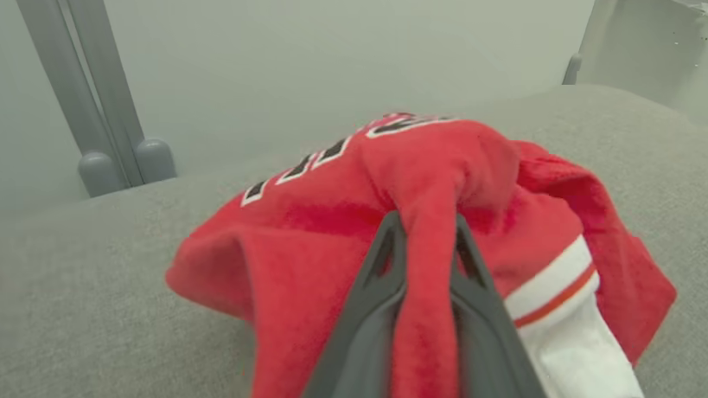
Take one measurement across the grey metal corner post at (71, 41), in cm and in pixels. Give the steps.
Real size ≈ 7.6 cm
Edges: (39, 54), (110, 28)
Apparent size = √((110 − 39)² + (54 − 28)²) = 76 px
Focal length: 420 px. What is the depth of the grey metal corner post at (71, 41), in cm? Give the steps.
Distance from the camera = focal length × real size ÷ apparent size = 420 × 7.6 ÷ 76 = 42.0 cm
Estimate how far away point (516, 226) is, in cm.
13.4
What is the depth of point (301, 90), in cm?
64.1
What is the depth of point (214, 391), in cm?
17.9
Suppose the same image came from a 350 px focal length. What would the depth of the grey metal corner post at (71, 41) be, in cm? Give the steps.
Distance from the camera = focal length × real size ÷ apparent size = 350 × 7.6 ÷ 76 = 35.0 cm
